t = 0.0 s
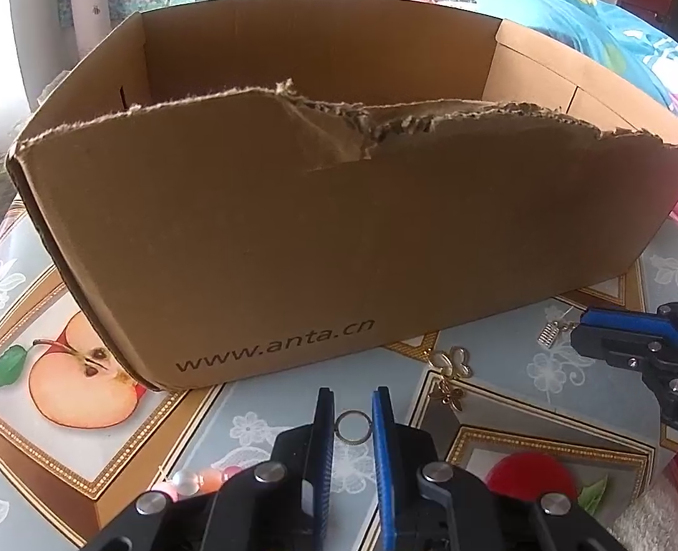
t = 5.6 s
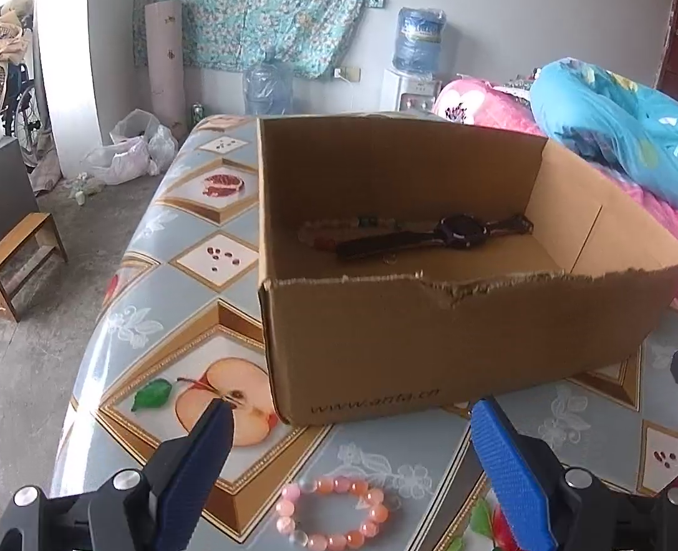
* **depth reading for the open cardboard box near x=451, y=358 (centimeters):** 19.2
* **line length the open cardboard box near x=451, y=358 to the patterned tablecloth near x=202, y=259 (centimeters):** 23.3
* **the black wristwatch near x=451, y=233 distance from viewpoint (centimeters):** 35.9
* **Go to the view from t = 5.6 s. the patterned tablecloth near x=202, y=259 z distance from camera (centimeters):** 32.7
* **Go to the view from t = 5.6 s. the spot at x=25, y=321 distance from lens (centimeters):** 83.4
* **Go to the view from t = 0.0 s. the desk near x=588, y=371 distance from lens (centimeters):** 16.2
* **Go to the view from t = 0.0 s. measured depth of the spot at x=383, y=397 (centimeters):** 11.3
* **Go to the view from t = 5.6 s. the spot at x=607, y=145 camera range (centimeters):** 50.2
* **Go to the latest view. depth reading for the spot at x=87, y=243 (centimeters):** 113.0
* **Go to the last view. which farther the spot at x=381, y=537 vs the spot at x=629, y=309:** spot at x=629, y=309
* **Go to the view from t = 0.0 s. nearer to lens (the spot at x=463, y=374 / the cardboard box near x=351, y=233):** cardboard box near x=351, y=233
